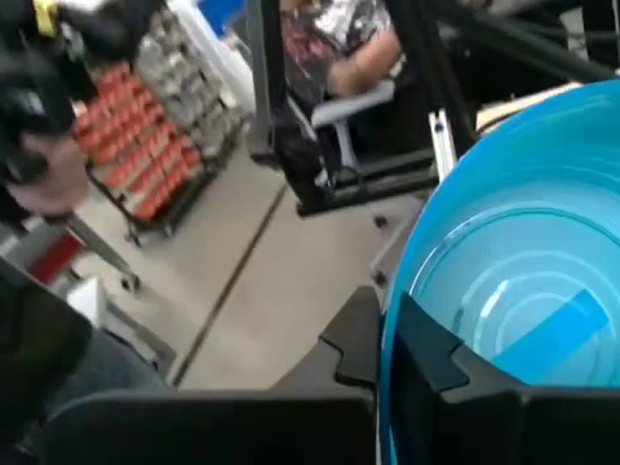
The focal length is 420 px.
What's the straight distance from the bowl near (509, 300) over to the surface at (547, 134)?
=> 0.052 m.
